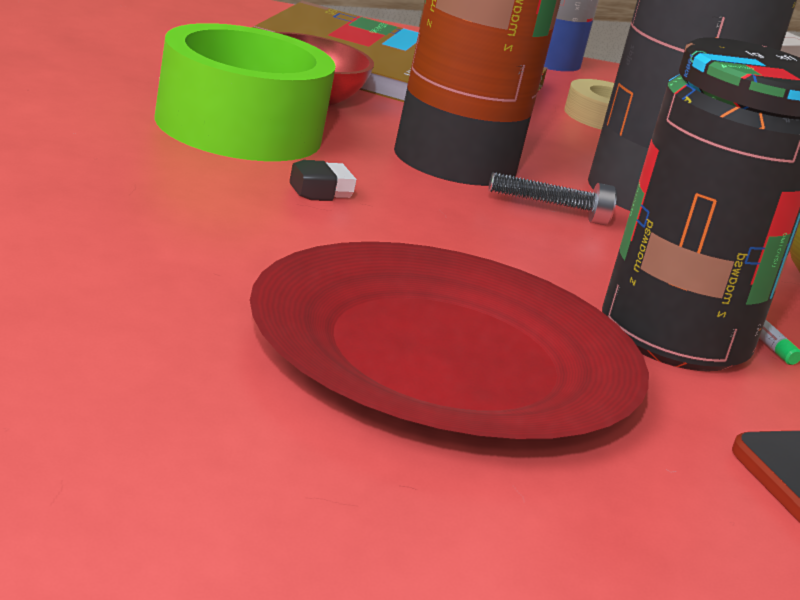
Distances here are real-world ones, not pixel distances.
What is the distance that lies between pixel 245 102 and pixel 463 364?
0.241 metres

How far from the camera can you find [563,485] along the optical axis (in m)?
0.540

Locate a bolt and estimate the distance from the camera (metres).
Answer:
(560, 196), 0.798 metres

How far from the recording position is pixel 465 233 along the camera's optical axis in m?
0.753

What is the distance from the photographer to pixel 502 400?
0.583 meters

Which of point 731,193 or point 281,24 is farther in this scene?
point 281,24

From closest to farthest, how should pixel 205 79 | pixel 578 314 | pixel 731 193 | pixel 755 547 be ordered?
pixel 755 547
pixel 731 193
pixel 578 314
pixel 205 79

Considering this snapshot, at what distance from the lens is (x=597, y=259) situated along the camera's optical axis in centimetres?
75.8

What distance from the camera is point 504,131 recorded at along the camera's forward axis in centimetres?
81.4

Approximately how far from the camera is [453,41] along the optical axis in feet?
2.596

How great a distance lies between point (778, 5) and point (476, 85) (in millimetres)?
174

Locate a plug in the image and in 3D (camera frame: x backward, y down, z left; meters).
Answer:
(321, 180), at (-0.745, -0.063, 0.041)

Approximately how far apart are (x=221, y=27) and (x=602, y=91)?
30.6 centimetres

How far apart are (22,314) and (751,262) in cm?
31.6

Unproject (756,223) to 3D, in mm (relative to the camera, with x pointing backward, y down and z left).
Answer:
(-620, -34, -157)

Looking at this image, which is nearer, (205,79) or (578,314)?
(578,314)

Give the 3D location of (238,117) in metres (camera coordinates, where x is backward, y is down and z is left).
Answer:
(-0.774, -0.100, 0.089)

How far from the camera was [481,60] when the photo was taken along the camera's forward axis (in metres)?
0.790

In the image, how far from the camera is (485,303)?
0.661 meters
